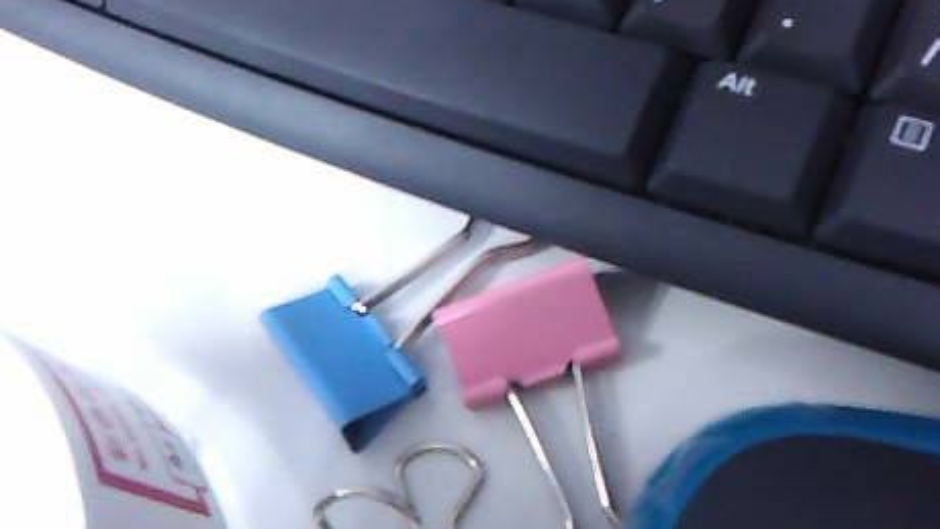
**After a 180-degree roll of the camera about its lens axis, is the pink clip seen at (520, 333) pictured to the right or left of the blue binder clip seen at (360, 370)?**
left

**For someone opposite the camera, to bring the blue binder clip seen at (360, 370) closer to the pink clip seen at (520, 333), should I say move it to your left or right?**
left

